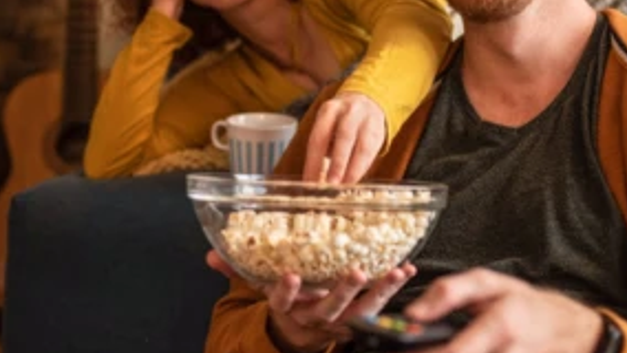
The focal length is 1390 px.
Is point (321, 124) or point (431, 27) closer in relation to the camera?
point (321, 124)

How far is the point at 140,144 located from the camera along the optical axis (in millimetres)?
2131

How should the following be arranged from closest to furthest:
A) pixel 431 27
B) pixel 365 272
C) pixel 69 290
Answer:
pixel 365 272 → pixel 431 27 → pixel 69 290

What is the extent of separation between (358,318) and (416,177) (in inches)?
16.6

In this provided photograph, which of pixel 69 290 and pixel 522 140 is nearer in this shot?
pixel 522 140

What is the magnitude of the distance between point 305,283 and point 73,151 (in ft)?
6.78

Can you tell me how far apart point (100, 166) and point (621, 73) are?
1.04 m

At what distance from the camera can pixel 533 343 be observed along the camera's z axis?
3.08 feet

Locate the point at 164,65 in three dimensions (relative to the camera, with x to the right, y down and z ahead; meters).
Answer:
(-0.23, -0.17, 2.13)

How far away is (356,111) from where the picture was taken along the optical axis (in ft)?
4.26

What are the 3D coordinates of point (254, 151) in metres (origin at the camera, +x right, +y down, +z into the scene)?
(-0.08, -0.03, 1.84)

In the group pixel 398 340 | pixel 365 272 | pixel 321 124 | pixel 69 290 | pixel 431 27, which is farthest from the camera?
pixel 69 290

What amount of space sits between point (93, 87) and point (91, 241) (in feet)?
4.15

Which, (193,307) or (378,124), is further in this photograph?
(193,307)

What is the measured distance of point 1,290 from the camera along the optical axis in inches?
117

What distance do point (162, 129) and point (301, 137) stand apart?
803mm

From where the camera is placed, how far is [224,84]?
2.23 metres

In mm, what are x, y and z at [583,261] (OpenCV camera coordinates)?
(240, 75, 1233)

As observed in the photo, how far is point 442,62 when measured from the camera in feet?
4.74

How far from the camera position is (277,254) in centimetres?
107

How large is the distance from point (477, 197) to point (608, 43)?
0.19 meters

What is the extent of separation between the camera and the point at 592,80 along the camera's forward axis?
4.23 ft

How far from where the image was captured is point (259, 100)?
86.0 inches
